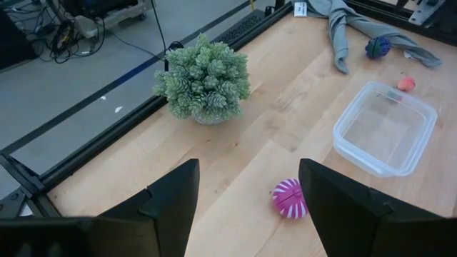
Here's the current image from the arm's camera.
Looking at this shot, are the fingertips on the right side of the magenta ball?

no

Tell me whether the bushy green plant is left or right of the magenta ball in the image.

left

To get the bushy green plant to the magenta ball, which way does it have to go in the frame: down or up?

down

